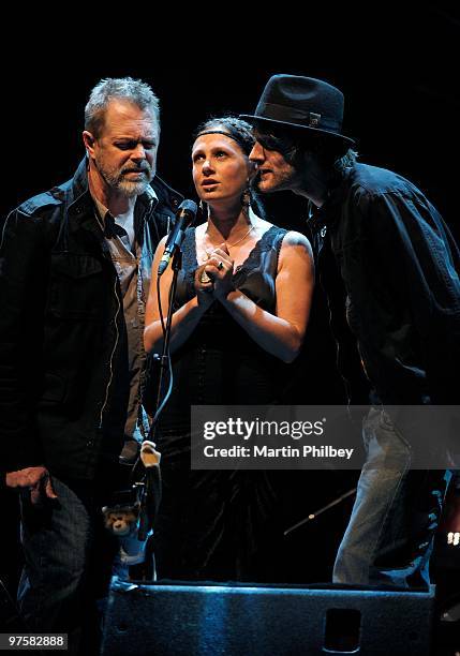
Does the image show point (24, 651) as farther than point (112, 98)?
No

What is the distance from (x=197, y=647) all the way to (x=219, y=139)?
2.39 meters

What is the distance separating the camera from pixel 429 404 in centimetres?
470

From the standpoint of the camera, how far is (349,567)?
15.5 ft

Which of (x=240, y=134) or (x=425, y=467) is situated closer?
(x=425, y=467)

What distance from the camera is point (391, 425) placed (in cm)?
481

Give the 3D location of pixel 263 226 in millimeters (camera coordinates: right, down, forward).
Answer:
(115, -350, 6027)

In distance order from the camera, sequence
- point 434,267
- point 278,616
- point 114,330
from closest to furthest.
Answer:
1. point 278,616
2. point 434,267
3. point 114,330

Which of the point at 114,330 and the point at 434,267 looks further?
the point at 114,330

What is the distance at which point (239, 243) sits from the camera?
593cm

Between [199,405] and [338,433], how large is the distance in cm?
91

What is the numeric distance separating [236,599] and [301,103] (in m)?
2.01

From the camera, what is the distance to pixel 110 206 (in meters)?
6.09

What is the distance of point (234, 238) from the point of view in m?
5.97

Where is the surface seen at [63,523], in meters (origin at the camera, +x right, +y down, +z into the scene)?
(-0.53, 0.62, 5.53)

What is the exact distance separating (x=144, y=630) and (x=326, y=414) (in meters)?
2.54

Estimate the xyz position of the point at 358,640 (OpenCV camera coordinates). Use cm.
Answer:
(29, 70, 390)

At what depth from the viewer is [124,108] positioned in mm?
5957

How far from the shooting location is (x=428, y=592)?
3883mm

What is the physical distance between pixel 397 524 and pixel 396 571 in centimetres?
12

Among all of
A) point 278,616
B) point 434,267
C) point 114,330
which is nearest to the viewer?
point 278,616

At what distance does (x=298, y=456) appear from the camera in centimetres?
623

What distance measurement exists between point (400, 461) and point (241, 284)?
45.8 inches
